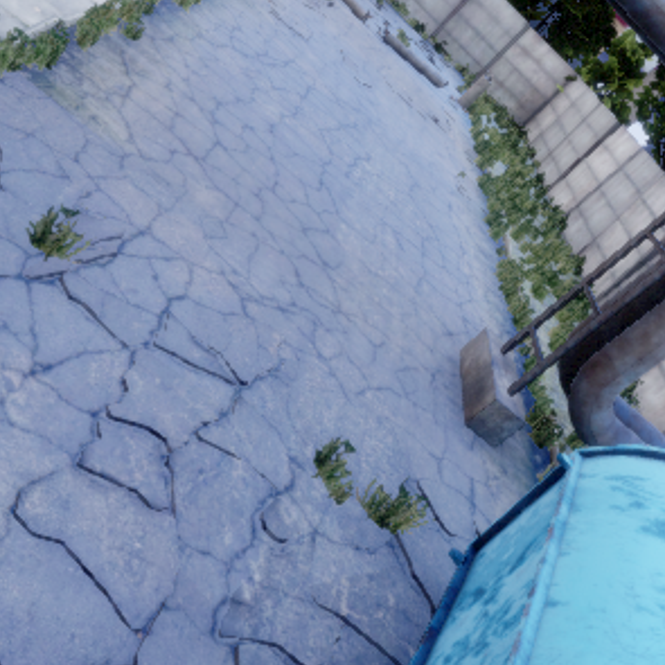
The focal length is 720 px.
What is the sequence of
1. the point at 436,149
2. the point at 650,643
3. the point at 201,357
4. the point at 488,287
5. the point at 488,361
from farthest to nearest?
1. the point at 436,149
2. the point at 488,287
3. the point at 488,361
4. the point at 201,357
5. the point at 650,643

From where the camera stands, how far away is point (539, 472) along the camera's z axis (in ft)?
33.6

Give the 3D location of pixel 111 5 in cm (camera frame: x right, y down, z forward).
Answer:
(-298, -450, 969)

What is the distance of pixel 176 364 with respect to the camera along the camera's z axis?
6560mm

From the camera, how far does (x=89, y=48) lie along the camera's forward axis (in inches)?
360

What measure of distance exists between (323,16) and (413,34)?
37.2ft

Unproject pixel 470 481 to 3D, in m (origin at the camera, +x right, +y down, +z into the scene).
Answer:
(1.68, 1.72, 8.74)

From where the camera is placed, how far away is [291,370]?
25.0ft

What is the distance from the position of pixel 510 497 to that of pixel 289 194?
514 centimetres

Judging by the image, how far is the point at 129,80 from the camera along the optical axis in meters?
9.35

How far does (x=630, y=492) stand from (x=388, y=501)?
2634mm

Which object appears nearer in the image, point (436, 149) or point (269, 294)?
point (269, 294)

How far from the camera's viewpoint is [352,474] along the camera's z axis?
7206 millimetres

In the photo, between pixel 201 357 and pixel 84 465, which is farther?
pixel 201 357

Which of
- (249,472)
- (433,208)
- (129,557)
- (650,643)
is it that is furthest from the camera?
(433,208)

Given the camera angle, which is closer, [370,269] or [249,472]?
[249,472]

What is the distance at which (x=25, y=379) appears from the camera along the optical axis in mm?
5392

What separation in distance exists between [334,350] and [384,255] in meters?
3.36

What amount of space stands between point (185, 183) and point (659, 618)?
6.75 meters

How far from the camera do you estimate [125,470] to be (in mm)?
5436

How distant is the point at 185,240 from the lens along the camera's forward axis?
7888 mm

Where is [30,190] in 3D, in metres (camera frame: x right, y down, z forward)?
(-2.68, -1.32, 6.64)

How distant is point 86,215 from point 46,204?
39 cm
